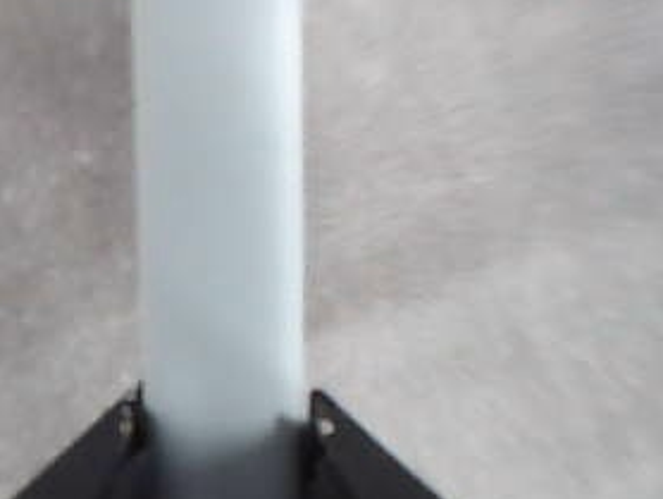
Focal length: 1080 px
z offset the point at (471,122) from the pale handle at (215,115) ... 0.19 meters
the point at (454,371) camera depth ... 0.28 meters
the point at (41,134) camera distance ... 0.28 meters
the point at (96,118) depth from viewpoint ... 0.28 meters
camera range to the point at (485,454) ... 0.28 meters
